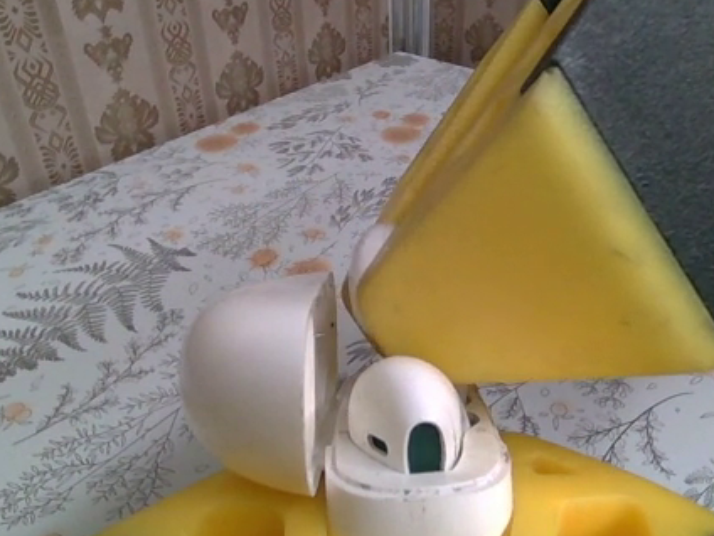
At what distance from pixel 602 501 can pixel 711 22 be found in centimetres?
5.0

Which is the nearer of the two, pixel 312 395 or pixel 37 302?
pixel 312 395

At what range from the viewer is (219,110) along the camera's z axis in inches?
28.04

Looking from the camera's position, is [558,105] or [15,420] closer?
[558,105]

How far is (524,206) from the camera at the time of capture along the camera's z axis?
0.065 m

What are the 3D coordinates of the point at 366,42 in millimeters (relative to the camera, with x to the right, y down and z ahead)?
(12, -299, 857)

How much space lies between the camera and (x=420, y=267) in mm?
75

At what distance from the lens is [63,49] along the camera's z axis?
563mm

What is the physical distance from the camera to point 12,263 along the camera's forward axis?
1.609 feet

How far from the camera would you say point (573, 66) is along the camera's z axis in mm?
60

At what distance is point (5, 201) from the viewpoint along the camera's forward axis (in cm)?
57.4

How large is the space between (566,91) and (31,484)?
1.143 ft

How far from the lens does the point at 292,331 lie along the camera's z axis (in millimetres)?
67

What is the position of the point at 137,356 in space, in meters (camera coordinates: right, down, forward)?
(-0.131, 0.052, 0.405)

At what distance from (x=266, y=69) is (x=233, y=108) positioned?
0.062 meters

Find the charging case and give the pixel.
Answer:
(415, 513)

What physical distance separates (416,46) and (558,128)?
0.883 m

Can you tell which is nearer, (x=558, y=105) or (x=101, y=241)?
(x=558, y=105)
